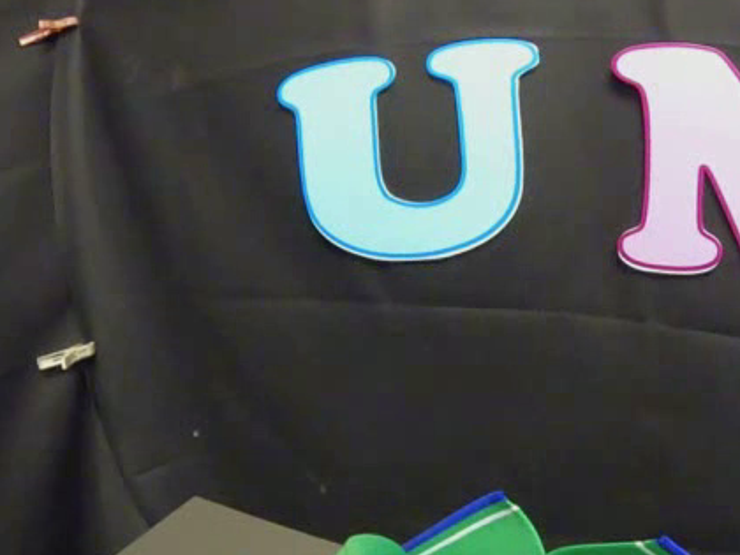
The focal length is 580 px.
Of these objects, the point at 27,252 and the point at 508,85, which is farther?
the point at 27,252

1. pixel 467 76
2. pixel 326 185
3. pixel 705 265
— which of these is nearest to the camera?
pixel 705 265

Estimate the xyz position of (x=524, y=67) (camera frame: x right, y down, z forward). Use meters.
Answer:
(0.157, -0.287, 0.612)

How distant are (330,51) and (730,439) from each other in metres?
0.752

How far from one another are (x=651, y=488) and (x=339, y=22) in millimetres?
811

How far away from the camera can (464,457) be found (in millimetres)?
756

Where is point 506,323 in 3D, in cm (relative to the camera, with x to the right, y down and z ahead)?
(16.6, 6.2, 69.1)

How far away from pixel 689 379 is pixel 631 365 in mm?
74

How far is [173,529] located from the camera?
0.374m

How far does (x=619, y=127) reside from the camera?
22.98 inches

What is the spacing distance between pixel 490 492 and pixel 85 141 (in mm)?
928

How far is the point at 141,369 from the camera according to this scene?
94.7 cm

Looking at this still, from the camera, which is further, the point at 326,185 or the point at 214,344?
the point at 214,344

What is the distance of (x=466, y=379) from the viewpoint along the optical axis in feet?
2.392

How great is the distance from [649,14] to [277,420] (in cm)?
82.9

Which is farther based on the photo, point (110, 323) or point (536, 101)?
point (110, 323)

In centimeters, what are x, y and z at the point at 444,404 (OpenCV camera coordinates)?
(10.0, 19.4, 75.1)

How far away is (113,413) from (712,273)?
0.973 metres

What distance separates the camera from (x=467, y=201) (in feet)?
2.226

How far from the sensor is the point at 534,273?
0.663m

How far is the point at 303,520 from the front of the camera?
92.7cm

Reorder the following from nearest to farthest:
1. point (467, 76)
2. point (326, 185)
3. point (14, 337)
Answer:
point (467, 76)
point (326, 185)
point (14, 337)

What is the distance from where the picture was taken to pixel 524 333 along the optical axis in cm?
68.4
